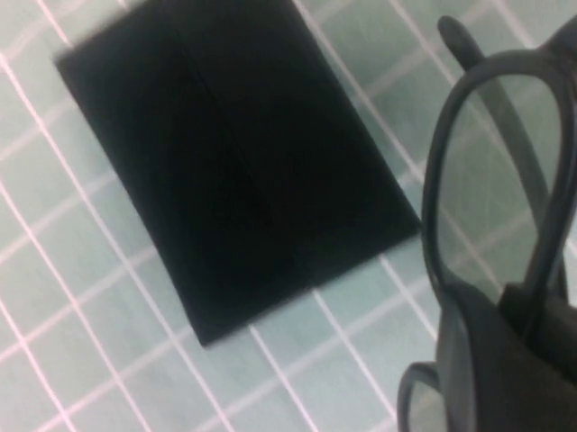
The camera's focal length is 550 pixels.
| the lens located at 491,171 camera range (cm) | 29.6 |
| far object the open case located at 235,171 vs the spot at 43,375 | spot at 43,375 |
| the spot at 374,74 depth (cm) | 31.4 |
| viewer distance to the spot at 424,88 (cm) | 30.9 |
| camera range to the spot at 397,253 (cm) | 30.5 |
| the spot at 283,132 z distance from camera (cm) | 27.9 |
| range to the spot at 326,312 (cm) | 30.8 |
